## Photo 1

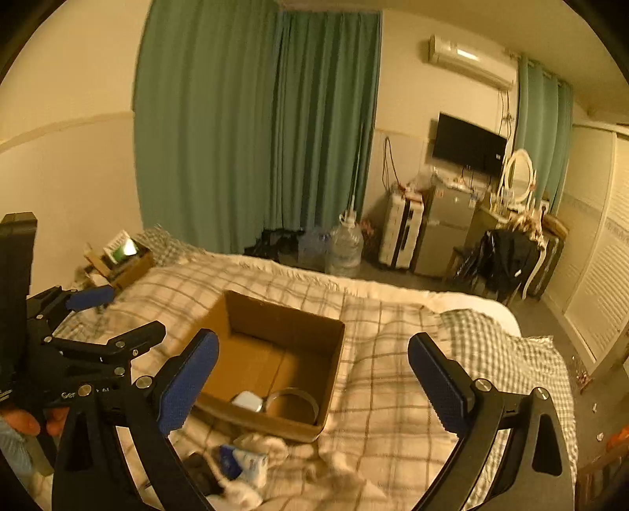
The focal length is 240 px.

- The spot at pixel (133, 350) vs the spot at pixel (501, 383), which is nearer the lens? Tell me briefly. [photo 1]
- Going with the spot at pixel (133, 350).
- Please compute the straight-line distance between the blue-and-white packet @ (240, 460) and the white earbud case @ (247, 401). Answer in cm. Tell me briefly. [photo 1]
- About 10.4 cm, straight-line.
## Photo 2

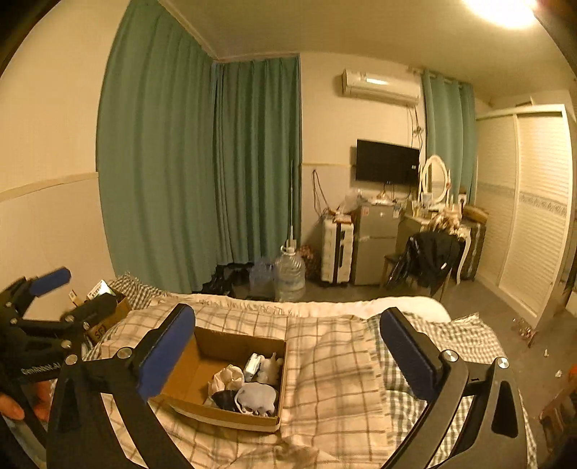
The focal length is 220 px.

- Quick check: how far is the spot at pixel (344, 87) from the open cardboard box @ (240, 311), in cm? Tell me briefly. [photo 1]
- roughly 221.4 cm
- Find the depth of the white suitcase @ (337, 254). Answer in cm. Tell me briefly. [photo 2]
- Depth: 199.7 cm.
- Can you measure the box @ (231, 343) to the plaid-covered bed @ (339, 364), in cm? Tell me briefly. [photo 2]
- Roughly 24.2 cm.
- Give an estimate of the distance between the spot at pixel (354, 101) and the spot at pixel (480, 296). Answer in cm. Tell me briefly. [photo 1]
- It comes to 188.9 cm.
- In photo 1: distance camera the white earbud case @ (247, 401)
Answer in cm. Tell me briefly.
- Maybe 32.7 cm.
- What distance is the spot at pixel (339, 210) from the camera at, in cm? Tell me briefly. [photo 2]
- Close to 223.1 cm.
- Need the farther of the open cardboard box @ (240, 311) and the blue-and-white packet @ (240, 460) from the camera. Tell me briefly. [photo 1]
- Probably the open cardboard box.
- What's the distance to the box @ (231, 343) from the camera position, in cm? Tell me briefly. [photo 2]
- Maybe 44.9 cm.
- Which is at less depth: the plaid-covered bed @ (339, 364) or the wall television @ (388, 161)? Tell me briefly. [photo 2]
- That's the plaid-covered bed.
